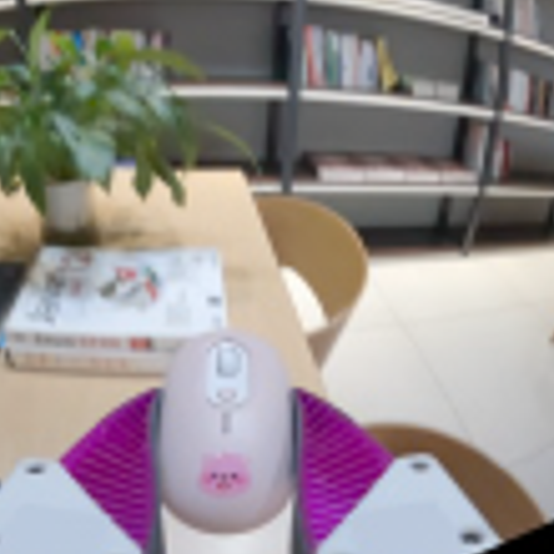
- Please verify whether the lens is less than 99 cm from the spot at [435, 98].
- No.
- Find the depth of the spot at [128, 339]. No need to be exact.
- It's about 47 cm away.
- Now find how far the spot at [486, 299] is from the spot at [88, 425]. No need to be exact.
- Best guess: 209 cm.
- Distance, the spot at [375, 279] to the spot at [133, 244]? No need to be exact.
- Roughly 163 cm in a straight line.
